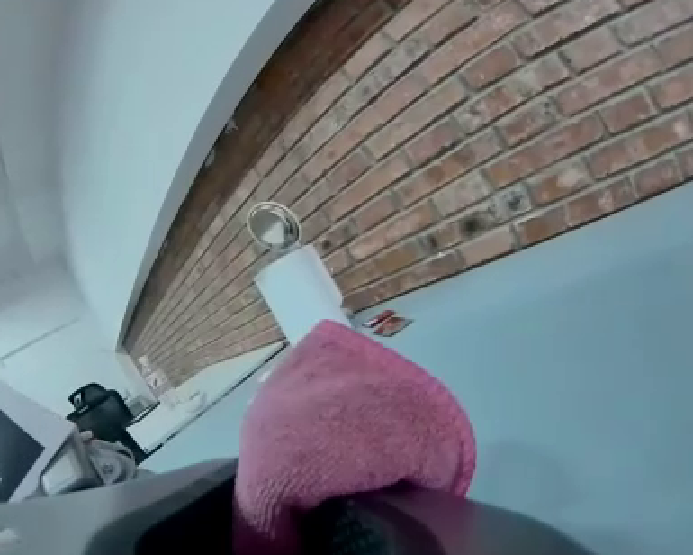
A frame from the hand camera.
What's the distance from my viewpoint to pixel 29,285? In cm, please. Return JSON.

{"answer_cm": 221.6}

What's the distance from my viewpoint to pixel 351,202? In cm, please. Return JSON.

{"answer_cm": 68.0}

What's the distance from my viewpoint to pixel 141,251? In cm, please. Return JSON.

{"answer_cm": 109.7}

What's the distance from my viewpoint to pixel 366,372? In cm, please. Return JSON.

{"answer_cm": 9.4}

